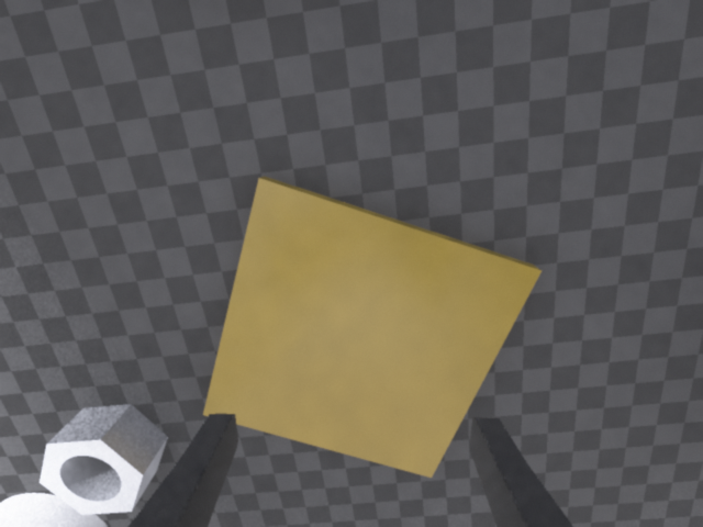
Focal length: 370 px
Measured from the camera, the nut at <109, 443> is 145 mm away.
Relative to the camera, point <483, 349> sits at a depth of 141 mm.
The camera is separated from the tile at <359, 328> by 139 mm.
